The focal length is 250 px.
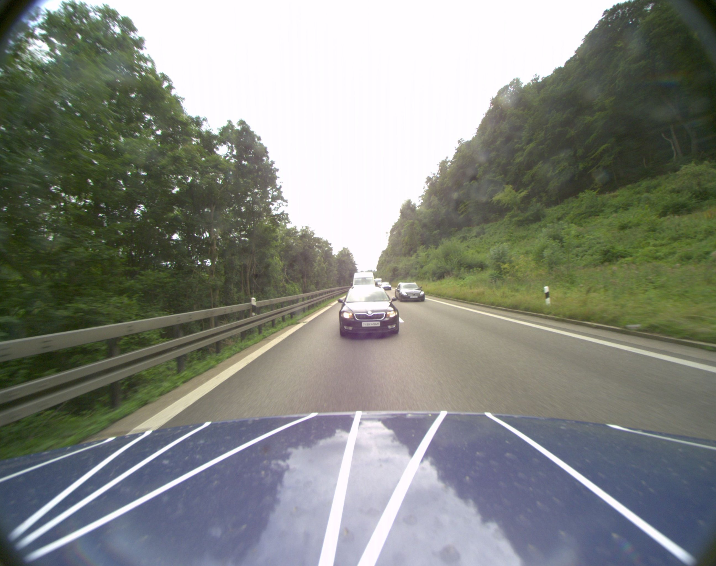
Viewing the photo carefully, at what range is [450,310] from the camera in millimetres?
13460

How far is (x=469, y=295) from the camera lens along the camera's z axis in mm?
16876

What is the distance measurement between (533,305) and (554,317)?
5.01 ft

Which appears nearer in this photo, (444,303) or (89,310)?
(89,310)

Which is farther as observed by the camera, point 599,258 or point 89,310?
point 599,258

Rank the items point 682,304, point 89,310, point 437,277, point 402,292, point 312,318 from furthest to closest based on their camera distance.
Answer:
point 437,277, point 402,292, point 312,318, point 682,304, point 89,310

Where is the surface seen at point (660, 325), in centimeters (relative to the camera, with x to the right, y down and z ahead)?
(702, 92, 587)

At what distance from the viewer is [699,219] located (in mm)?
20663

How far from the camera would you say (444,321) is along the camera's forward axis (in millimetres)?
10223

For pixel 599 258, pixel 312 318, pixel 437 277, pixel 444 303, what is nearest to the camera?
pixel 312 318

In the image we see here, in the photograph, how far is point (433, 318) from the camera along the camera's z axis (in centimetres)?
1094

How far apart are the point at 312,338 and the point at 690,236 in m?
30.1

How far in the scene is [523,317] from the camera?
406 inches

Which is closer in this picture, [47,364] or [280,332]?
[47,364]

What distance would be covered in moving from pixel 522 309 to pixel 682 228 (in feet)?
74.8

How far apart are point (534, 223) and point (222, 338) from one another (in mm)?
65487

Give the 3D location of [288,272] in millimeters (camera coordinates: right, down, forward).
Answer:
(-8990, -1638, 31935)

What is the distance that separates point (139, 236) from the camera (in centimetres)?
1309

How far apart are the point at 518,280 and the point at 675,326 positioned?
1426cm

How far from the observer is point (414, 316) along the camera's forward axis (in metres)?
11.7

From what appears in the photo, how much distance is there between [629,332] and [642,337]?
0.31 metres

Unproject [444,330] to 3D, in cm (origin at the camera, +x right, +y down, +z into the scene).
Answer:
(280, 147, 825)

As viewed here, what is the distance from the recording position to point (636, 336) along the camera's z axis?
6126 millimetres
